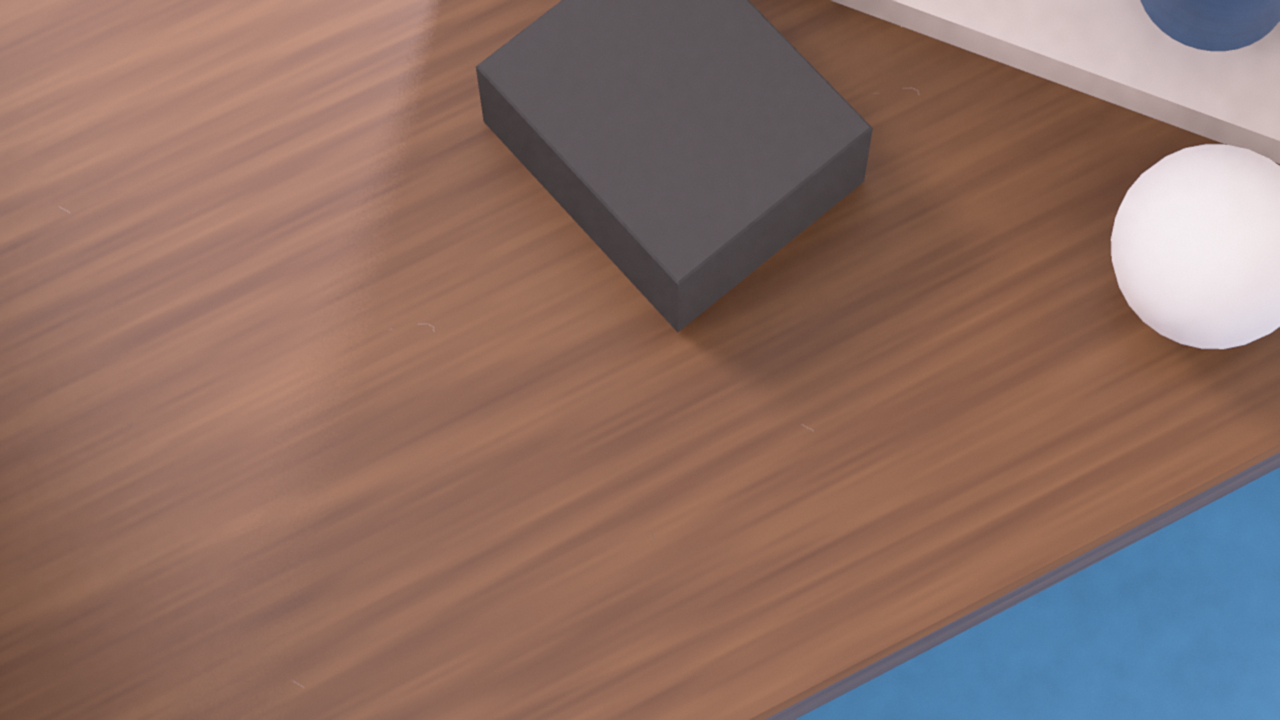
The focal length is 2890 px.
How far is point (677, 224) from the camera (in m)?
0.935
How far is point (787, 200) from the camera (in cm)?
94.2
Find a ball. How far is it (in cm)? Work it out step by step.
Location: (1203, 246)
Edge pixels: (1195, 146), (1195, 346)
Apparent size = 346 - 146 = 200 px
Real size ≈ 6.4 cm
Depth = focal length · real size / apparent size = 2890 · 6.4 / 200 = 92.5 cm
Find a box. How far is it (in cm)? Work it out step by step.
Location: (675, 137)
Edge pixels: (570, 215), (774, 27)
Apparent size = √((774 - 570)² + (215 - 27)²) = 277 px
Real size ≈ 9.3 cm
Depth = focal length · real size / apparent size = 2890 · 9.3 / 277 = 97.0 cm
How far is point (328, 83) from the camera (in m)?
1.003
